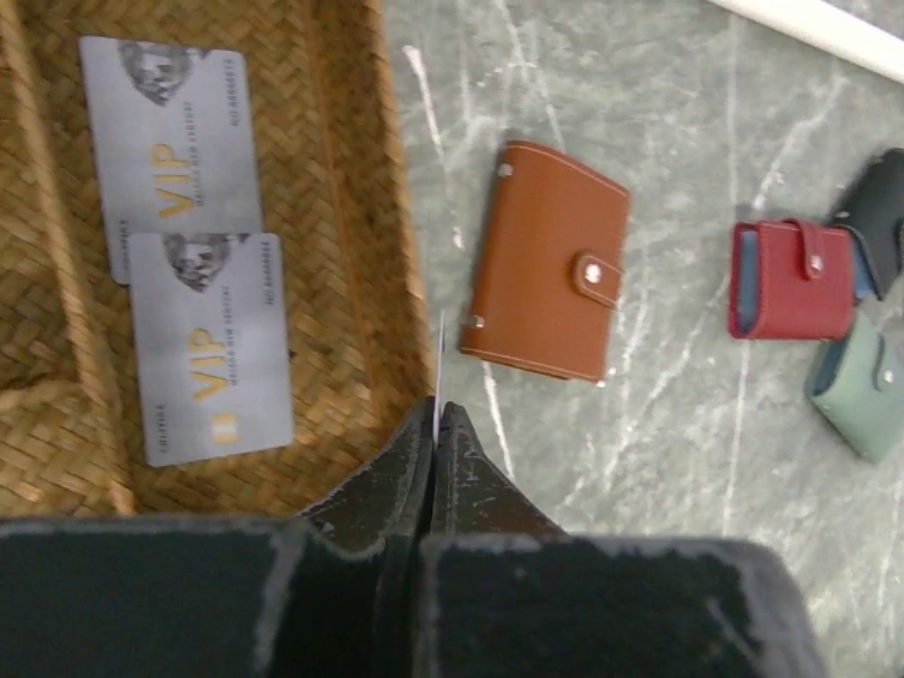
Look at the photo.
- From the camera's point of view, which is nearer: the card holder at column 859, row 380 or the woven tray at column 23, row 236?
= woven tray
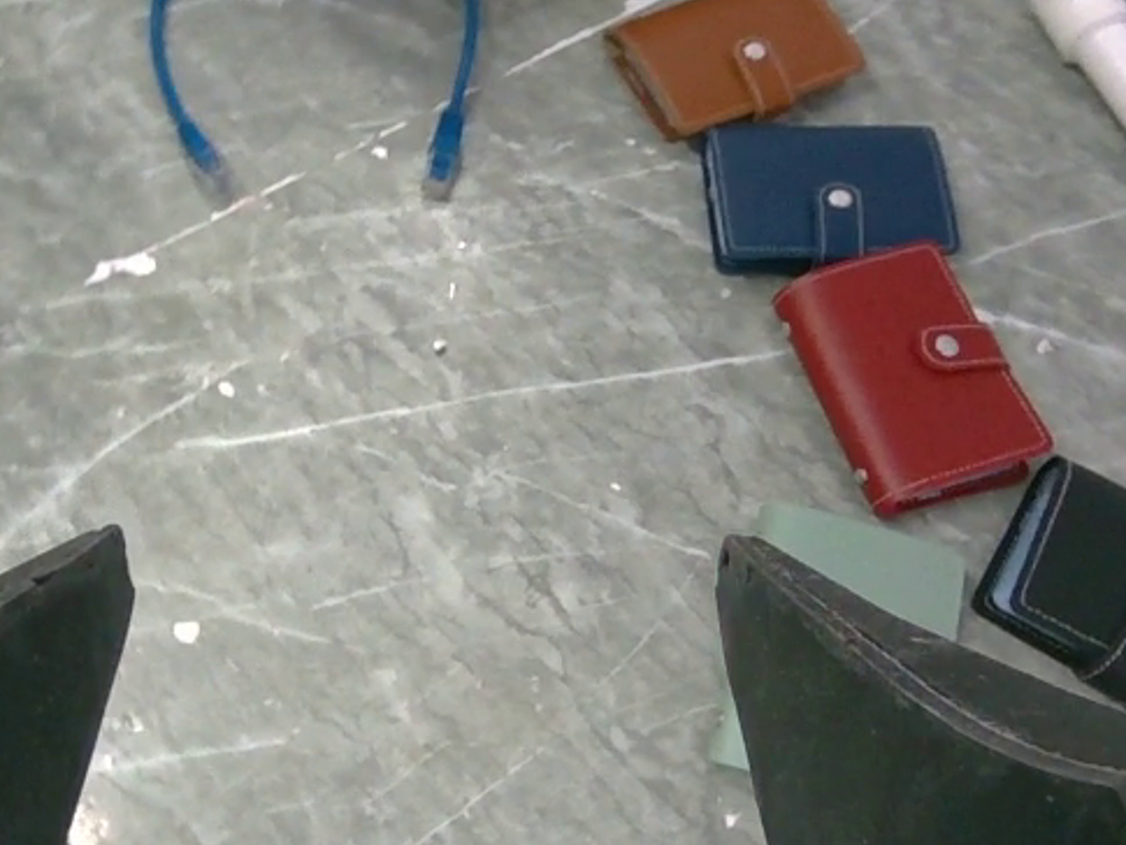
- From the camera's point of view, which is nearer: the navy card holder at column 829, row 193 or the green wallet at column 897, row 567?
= green wallet
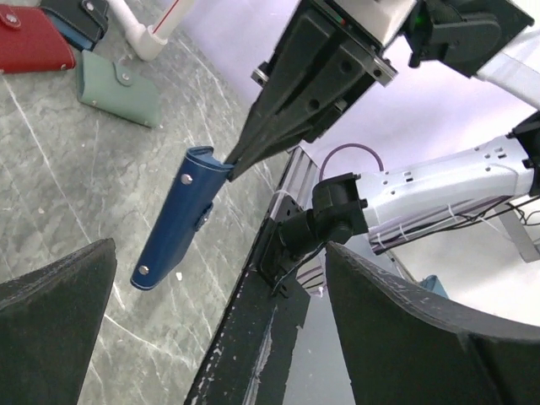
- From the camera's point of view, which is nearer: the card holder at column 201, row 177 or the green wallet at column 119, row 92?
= card holder
